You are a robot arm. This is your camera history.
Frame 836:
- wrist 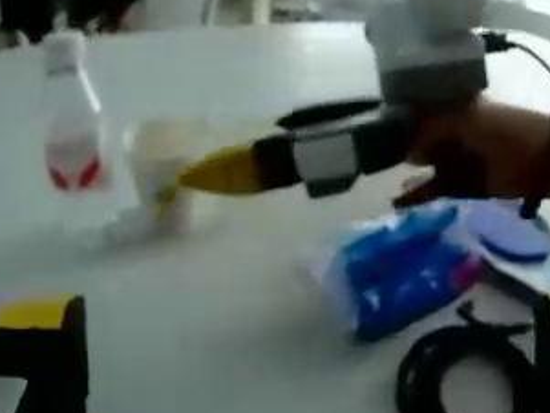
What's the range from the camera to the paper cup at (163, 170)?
0.293 m
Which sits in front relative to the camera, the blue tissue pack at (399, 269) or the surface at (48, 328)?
the surface at (48, 328)
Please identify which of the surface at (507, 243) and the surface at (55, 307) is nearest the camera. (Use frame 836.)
the surface at (55, 307)
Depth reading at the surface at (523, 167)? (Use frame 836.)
0.181 m
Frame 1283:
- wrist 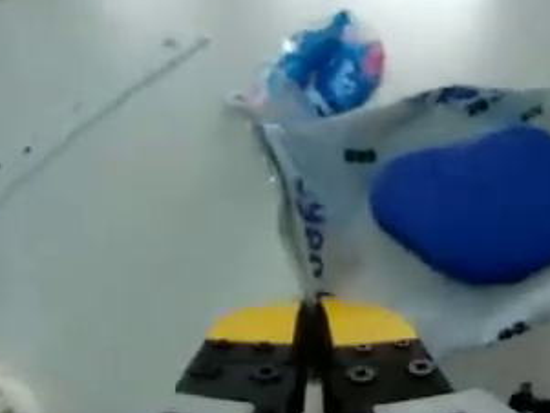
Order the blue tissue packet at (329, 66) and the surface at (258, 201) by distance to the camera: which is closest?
the surface at (258, 201)
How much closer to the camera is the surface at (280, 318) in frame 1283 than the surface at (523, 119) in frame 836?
0.079 m
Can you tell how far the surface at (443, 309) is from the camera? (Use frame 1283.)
0.133 m
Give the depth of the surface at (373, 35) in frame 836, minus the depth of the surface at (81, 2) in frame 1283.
-0.302 m
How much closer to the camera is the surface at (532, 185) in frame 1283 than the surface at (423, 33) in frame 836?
0.033 m
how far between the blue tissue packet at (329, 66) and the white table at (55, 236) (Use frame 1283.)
0.258 m
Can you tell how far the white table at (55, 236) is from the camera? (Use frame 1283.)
0.235 m
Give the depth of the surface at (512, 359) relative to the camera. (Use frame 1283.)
0.169 m
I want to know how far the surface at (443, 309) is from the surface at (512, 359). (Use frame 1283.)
0.085 m
